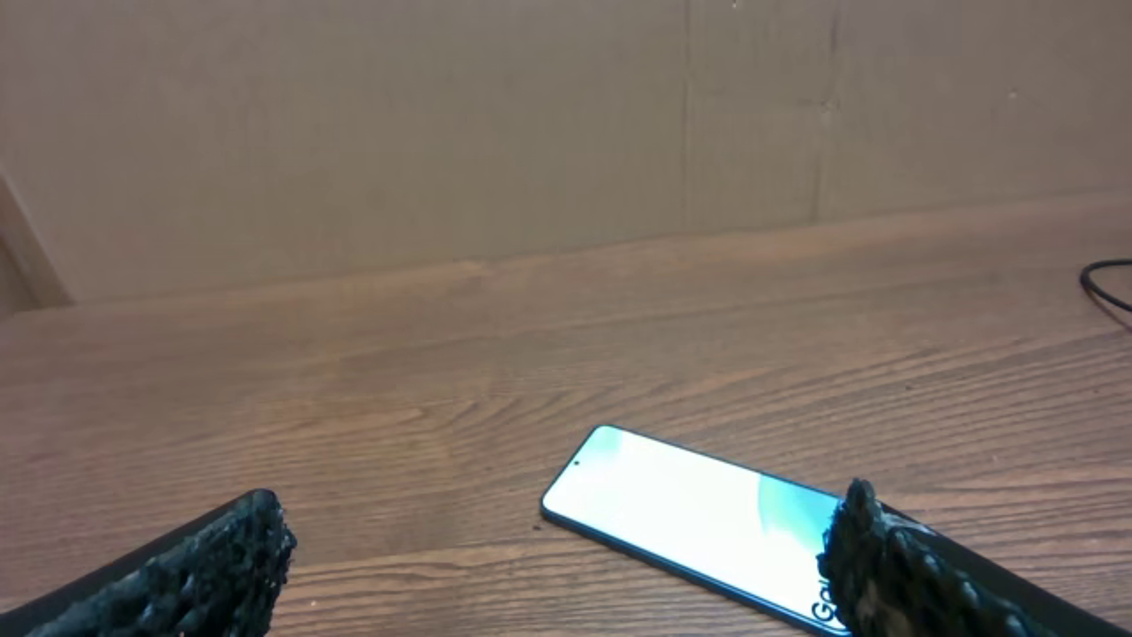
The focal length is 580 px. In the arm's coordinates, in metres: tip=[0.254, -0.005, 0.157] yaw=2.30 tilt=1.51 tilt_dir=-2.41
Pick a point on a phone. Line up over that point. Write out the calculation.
Phone: at (720, 522)
Where the gripper would land: below the picture
Error right in the picture ≈ 0.066 m
Error up in the picture ≈ 0.134 m
Picture right, in the arm's axes = (cos(yaw), sin(yaw)) = (cos(2.30), sin(2.30)) = (-0.666, 0.746)
Picture up, in the arm's axes = (-sin(yaw), cos(yaw)) = (-0.746, -0.666)
Move = error right · picture right + error up · picture up = 0.066 · (-0.666, 0.746) + 0.134 · (-0.746, -0.666) = (-0.144, -0.040) m
Goal = tip + move = (0.254, -0.005) + (-0.144, -0.040) = (0.110, -0.045) m
Length of the move = √((-0.144)² + (-0.040)²) = 0.149 m
Already lined up (within 0.02 m)? 0.149 ≥ 0.02, so no
